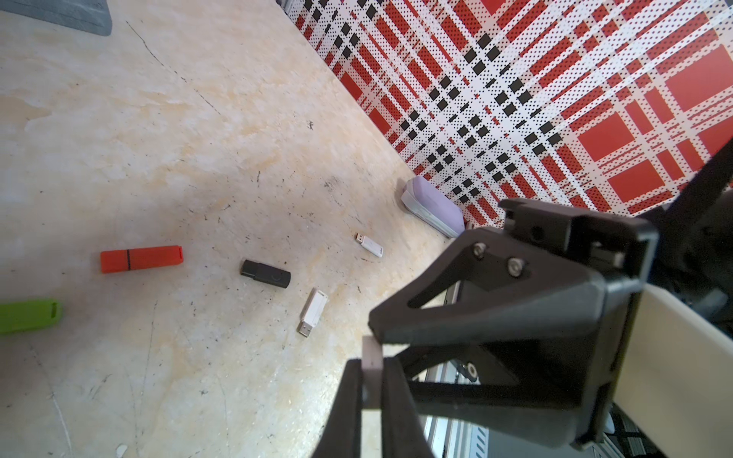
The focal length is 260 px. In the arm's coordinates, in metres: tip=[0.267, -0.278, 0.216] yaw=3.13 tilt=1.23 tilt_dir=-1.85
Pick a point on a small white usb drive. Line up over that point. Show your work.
Small white usb drive: at (371, 347)
Spot straight below the gripper: (225, 413)
Offset right in the picture: about -0.002 m
Offset up in the picture: about 0.008 m
Picture right, in the arm's axes = (cos(yaw), sin(yaw)) = (cos(3.13), sin(3.13)) = (-1.000, 0.012)
Picture up, in the arm's axes = (-sin(yaw), cos(yaw)) = (-0.012, -1.000)
Move = offset right * picture right + offset up * picture up = -0.002 * (-1.000, 0.012) + 0.008 * (-0.012, -1.000) = (0.002, -0.008) m
Target = tip + move = (0.267, -0.278) + (0.002, -0.008) = (0.269, -0.286) m
Distance to move = sqrt(0.002^2 + (-0.008)^2) = 0.008 m
Lined up already (within 0.02 m)? 0.008 < 0.02, so yes
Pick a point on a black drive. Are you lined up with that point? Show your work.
Black drive: at (265, 273)
Spot straight below the gripper: (225, 413)
Offset right in the picture: about 0.000 m
Offset up in the picture: about 0.124 m
Picture right, in the arm's axes = (cos(yaw), sin(yaw)) = (cos(3.13), sin(3.13)) = (-1.000, 0.012)
Picture up, in the arm's axes = (-sin(yaw), cos(yaw)) = (-0.012, -1.000)
Move = offset right * picture right + offset up * picture up = 0.000 * (-1.000, 0.012) + 0.124 * (-0.012, -1.000) = (-0.001, -0.124) m
Target = tip + move = (0.267, -0.278) + (-0.001, -0.124) = (0.266, -0.402) m
Distance to move = sqrt((-0.001)^2 + (-0.124)^2) = 0.124 m
Lined up (within 0.02 m)? 0.124 >= 0.02, so no
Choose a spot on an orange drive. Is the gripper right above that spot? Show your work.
Orange drive: at (141, 258)
Spot straight below the gripper: (225, 413)
Offset right in the picture: about -0.107 m
Offset up in the picture: about 0.102 m
Picture right, in the arm's axes = (cos(yaw), sin(yaw)) = (cos(3.13), sin(3.13)) = (-1.000, 0.012)
Picture up, in the arm's axes = (-sin(yaw), cos(yaw)) = (-0.012, -1.000)
Move = offset right * picture right + offset up * picture up = -0.107 * (-1.000, 0.012) + 0.102 * (-0.012, -1.000) = (0.106, -0.103) m
Target = tip + move = (0.267, -0.278) + (0.106, -0.103) = (0.373, -0.381) m
Distance to move = sqrt(0.106^2 + (-0.103)^2) = 0.148 m
Lined up (within 0.02 m)? 0.148 >= 0.02, so no
